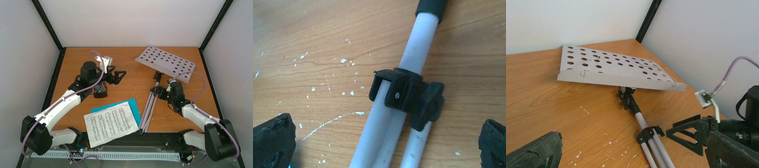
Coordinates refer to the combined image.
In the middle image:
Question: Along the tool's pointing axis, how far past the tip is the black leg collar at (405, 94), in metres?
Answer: roughly 0.035 m

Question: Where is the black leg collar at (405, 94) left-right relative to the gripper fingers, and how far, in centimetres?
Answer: right: 1.2 cm

